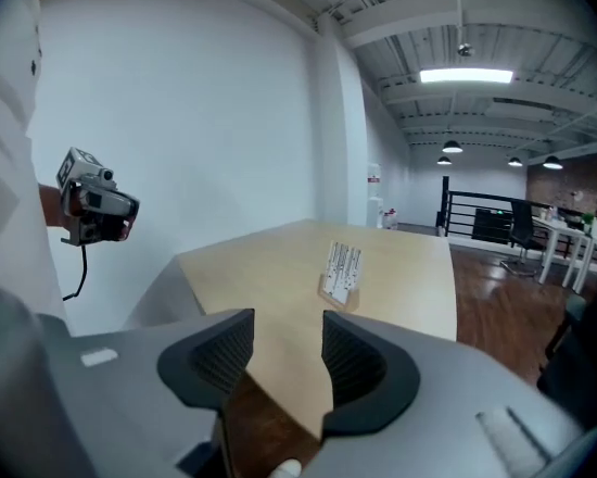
- i need the depth for the surface at 257,379
Answer in millimeters. Reply in plain English.
- From the viewpoint of this photo, the surface at 257,379 is 209 millimetres away.
- Is the surface at 181,255 less than 940 millimetres from the camera? Reply YES or NO.
- YES
- How far away from the viewer does the small wooden holder at 348,305 sit (millimeters)? Reply in plain English.
- Looking through the camera, the small wooden holder at 348,305 is about 351 millimetres away.
- Tell me the distance from the viewpoint to the surface at 394,187. Answer in millimeters. Reply in plain English.
- Looking through the camera, the surface at 394,187 is about 3743 millimetres away.
- How far away from the viewer does the surface at 200,191 sit (millimeters)? Reply in plain English.
- Judging by eye, the surface at 200,191 is 750 millimetres from the camera.
